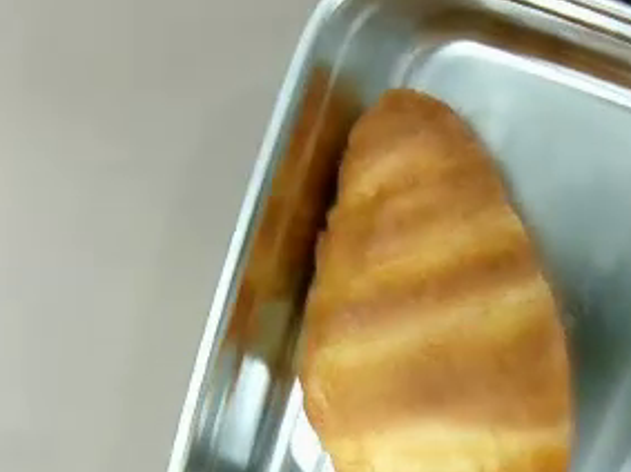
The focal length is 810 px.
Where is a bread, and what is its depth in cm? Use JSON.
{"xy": [438, 357], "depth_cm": 18.3}
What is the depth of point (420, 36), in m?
0.203
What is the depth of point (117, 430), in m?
0.257
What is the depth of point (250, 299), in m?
0.189
